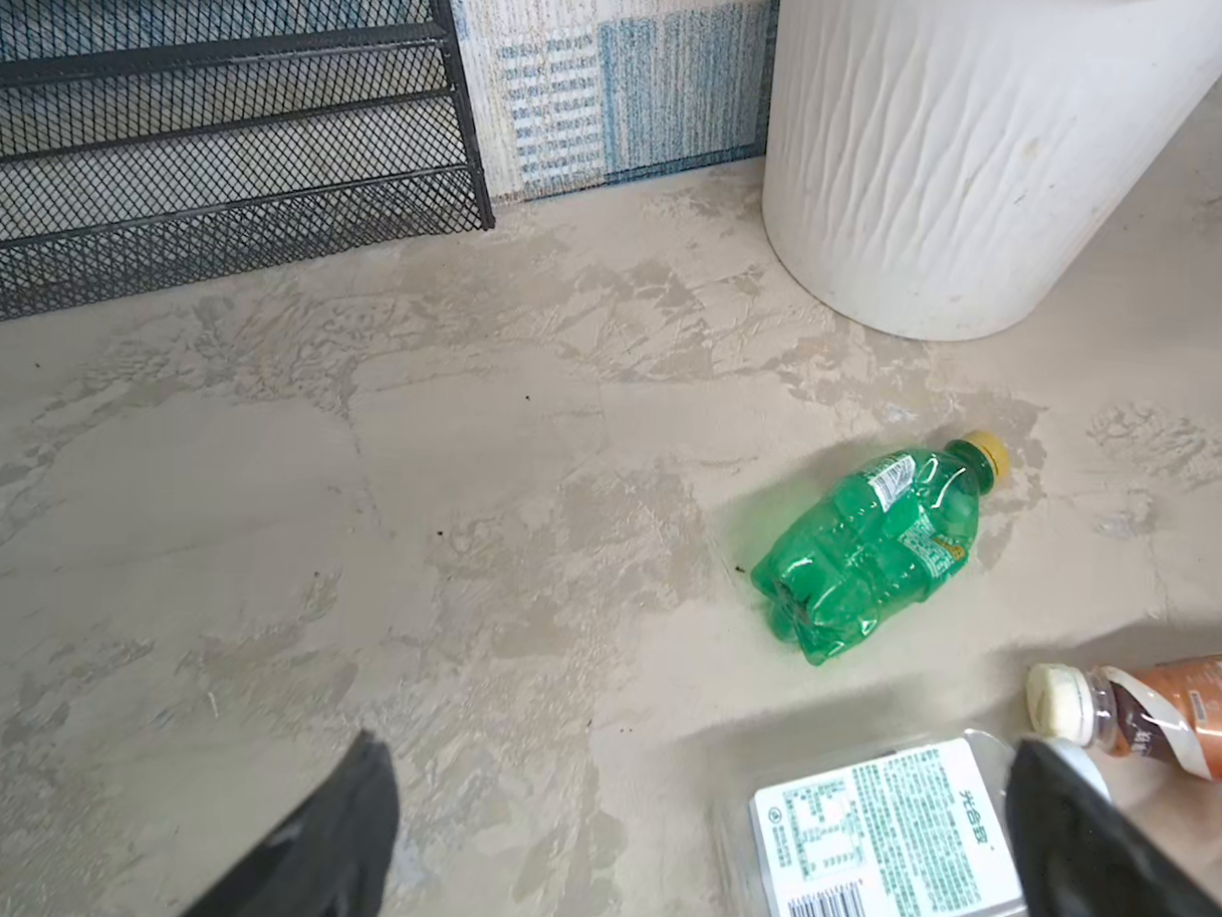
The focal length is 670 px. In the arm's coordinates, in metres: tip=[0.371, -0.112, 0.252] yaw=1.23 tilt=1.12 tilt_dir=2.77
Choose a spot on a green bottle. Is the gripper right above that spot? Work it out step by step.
Green bottle: pixel (882, 540)
Spot straight below the gripper: (661, 884)
Error right in the picture ≈ 0.103 m
Error up in the picture ≈ 0.127 m
Picture right, in the arm's axes = (cos(yaw), sin(yaw)) = (cos(1.23), sin(1.23)) = (0.334, 0.942)
Picture up, in the arm's axes = (-sin(yaw), cos(yaw)) = (-0.942, 0.334)
Move = error right × picture right + error up × picture up = 0.103 × (0.334, 0.942) + 0.127 × (-0.942, 0.334) = (-0.085, 0.139) m
Target = tip + move = (0.371, -0.112) + (-0.085, 0.139) = (0.286, 0.027) m
Distance to move = √((-0.085)² + 0.139²) = 0.163 m
Lined up (within 0.02 m)? 0.163 ≥ 0.02, so no
